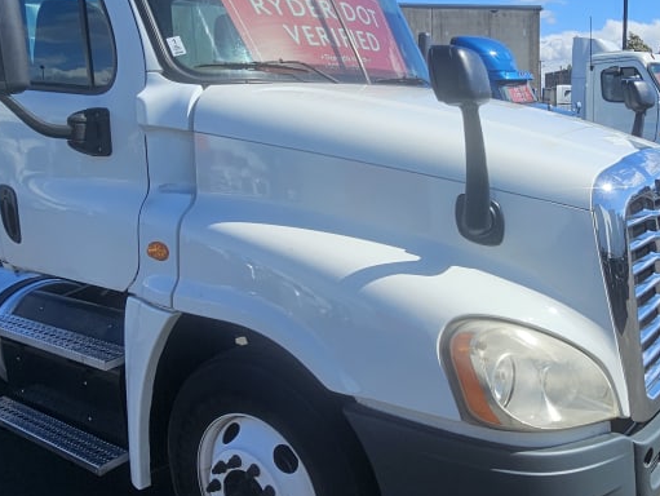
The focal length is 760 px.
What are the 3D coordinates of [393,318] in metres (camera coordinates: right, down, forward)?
(0.18, 0.20, 2.15)

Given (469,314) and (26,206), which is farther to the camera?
(26,206)

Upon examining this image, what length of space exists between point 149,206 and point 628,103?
258 cm

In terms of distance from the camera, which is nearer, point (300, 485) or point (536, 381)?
point (536, 381)

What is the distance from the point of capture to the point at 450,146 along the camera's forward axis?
239 centimetres

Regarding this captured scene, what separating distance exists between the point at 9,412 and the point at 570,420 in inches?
107

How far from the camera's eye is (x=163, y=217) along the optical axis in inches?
112

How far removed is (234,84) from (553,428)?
1725mm

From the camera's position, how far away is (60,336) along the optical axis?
347cm

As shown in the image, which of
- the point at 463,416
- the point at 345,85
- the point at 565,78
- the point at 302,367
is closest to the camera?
the point at 463,416

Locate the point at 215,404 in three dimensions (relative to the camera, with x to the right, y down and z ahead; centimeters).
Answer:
(-40, 55, 272)

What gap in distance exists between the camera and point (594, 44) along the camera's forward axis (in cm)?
1635

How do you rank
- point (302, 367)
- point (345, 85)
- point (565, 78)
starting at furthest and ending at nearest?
point (565, 78) → point (345, 85) → point (302, 367)

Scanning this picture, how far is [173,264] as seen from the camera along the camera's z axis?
2.79 meters

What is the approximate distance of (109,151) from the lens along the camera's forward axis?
3.09 m

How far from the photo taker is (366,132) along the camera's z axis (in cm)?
251

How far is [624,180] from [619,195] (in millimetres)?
125

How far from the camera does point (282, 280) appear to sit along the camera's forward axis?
94.5 inches

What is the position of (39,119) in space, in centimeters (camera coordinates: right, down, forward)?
(-123, -55, 334)

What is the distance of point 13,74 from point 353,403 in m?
1.79

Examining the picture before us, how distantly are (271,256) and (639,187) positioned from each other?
47.3 inches

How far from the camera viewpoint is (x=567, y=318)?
2.19 metres

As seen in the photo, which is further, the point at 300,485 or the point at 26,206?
the point at 26,206
